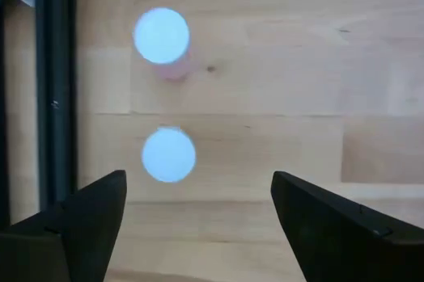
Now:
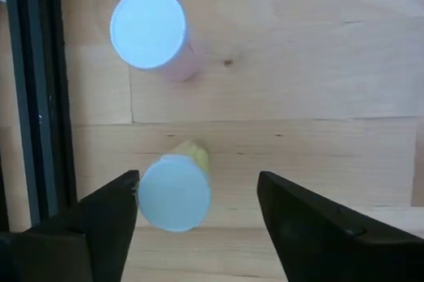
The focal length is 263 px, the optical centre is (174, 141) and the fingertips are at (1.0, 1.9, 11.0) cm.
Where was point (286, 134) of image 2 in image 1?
[252, 126]
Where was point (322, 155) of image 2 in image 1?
[279, 143]
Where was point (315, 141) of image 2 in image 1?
[274, 132]
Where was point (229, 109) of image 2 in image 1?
[210, 105]
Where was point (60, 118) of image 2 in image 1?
[71, 107]
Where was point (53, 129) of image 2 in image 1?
[64, 115]
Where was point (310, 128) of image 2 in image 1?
[272, 122]
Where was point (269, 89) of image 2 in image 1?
[241, 90]
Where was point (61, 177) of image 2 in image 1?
[69, 157]
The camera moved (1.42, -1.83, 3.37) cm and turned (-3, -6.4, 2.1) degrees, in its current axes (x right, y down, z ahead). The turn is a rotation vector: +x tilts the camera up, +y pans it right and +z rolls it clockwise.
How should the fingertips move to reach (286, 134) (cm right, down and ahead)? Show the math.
Same point in image 1: (252, 126)
Lens distortion: small
Without the rotation = (252, 126) rotated by (3, 6.4, -2.1) degrees = (285, 108)
Parallax in y = 108 − 134 = -26 px
Pixels from centre = 108 − 141 = -33 px
Depth = (focal length × move down − pixels from centre × move ahead) / parallax = (263 × (-1.83) − (-33) × 3.37) / (-26) = (-481.29 − (-111.21)) / (-26) = -370.08 / (-26) = 14.2 cm
Right of the camera = (x − centre x) × depth / focal length = (286 − 174) × 14.2 / 263 = 6.0 cm
Down from the camera = (y − centre y) × depth / focal length = (134 − 141) × 14.2 / 263 = -0.4 cm
From the fingertips = (right, down, depth) − fingertips = (6.0, -0.4, 14.2) − (1.0, 1.9, 11.0) = (5.0, -2.3, 3.2) cm
Between the fingers? no
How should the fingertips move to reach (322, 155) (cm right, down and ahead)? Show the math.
Same point in image 1: (279, 143)
Lens distortion: small
Without the rotation = (279, 143) rotated by (3, 6.4, -2.1) degrees = (315, 124)
Parallax in y = 124 − 155 = -31 px
Pixels from centre = 124 − 141 = -17 px
Depth = (focal length × move down − pixels from centre × move ahead) / parallax = (263 × (-1.83) − (-17) × 3.37) / (-31) = (-481.29 − (-57.29)) / (-31) = -424 / (-31) = 13.7 cm
Right of the camera = (x − centre x) × depth / focal length = (322 − 174) × 13.7 / 263 = 7.7 cm
Down from the camera = (y − centre y) × depth / focal length = (155 − 141) × 13.7 / 263 = 0.7 cm
From the fingertips = (right, down, depth) − fingertips = (7.7, 0.7, 13.7) − (1.0, 1.9, 11.0) = (6.7, -1.2, 2.7) cm
Between the fingers? no
